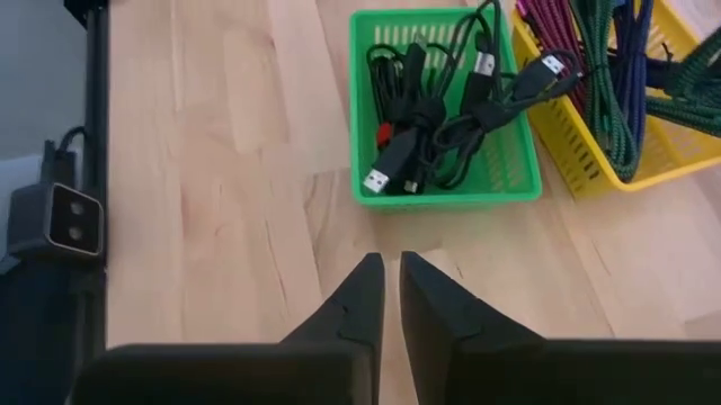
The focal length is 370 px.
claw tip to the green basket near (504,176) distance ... 17.2 centimetres
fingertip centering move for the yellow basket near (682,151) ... right 22.0 centimetres; up 0.1 centimetres
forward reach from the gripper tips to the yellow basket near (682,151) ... 16.0 centimetres
